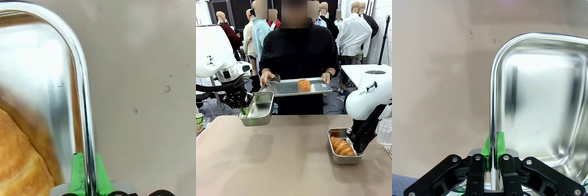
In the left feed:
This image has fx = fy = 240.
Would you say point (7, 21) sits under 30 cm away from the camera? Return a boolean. true
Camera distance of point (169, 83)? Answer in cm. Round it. 16
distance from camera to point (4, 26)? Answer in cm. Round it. 15
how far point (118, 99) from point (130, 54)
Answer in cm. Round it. 3
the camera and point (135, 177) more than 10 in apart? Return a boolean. false
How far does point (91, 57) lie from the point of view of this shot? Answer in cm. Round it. 16
